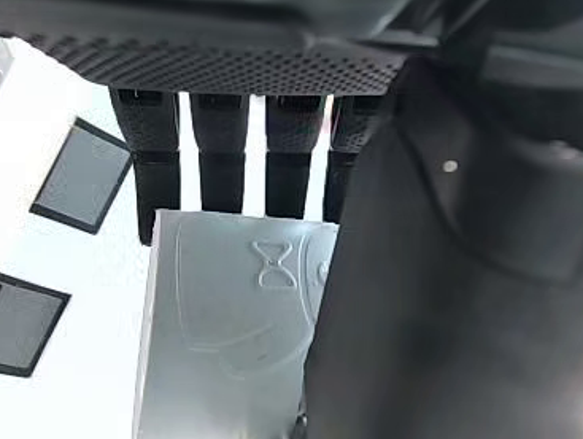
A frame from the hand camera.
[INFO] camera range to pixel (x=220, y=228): 13.3 centimetres
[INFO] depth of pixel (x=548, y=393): 5.2 centimetres
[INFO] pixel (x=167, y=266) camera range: 12.5 centimetres
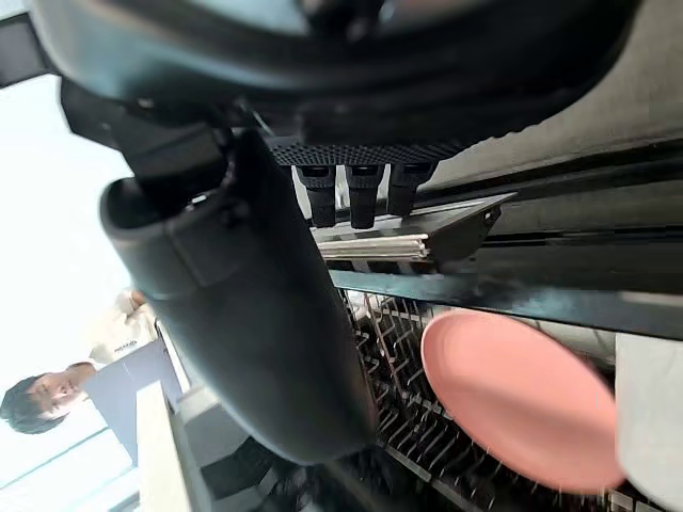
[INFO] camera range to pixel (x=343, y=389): 7.7 centimetres
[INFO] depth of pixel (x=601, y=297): 8.3 centimetres
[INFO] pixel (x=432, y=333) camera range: 37.7 centimetres
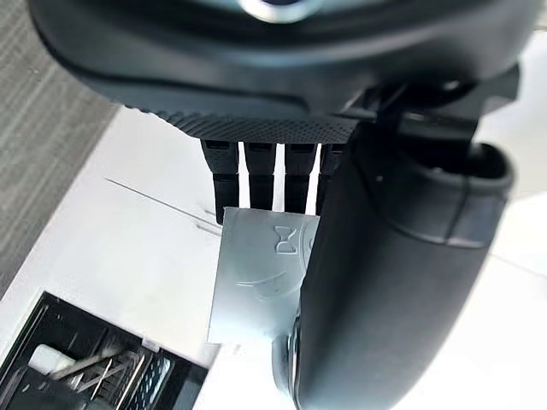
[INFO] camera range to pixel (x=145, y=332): 83.2 centimetres
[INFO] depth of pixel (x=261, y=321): 11.4 centimetres
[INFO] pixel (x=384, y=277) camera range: 5.0 centimetres
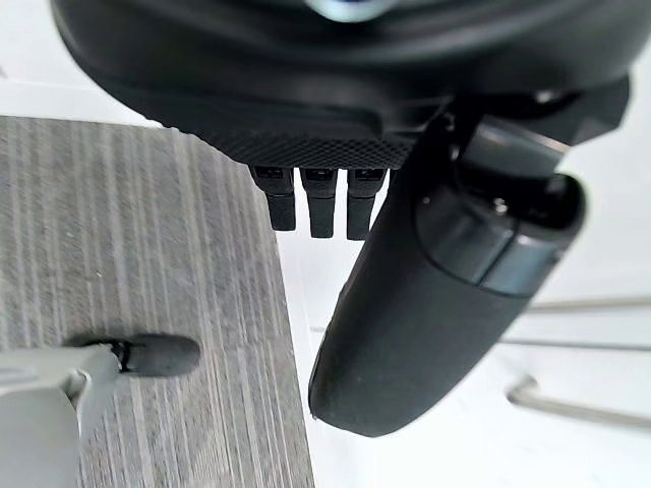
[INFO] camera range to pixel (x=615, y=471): 17.6 centimetres
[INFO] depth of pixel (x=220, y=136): 6.8 centimetres
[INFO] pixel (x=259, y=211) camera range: 64.6 centimetres
